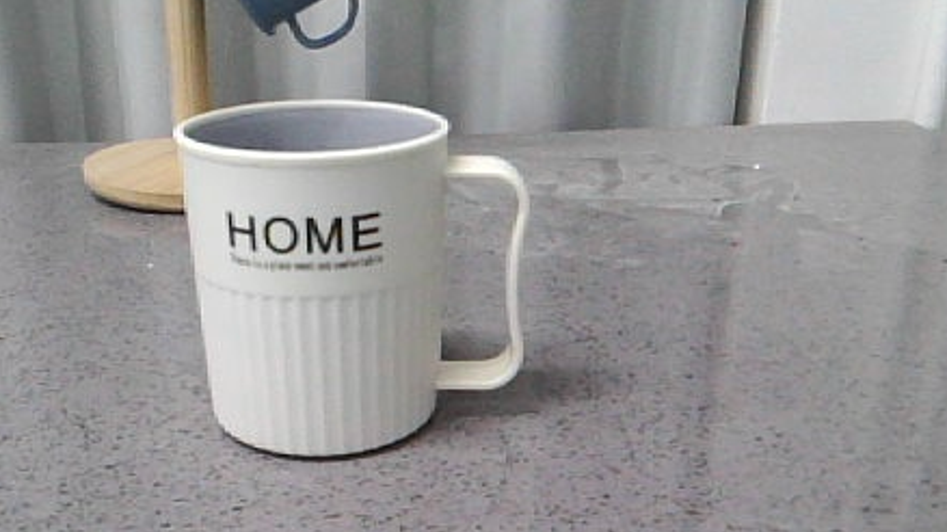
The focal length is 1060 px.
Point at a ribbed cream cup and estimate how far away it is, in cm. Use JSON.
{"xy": [329, 282], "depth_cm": 30.6}
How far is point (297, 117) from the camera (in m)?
0.360
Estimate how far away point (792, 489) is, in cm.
31.5
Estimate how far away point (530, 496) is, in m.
0.314
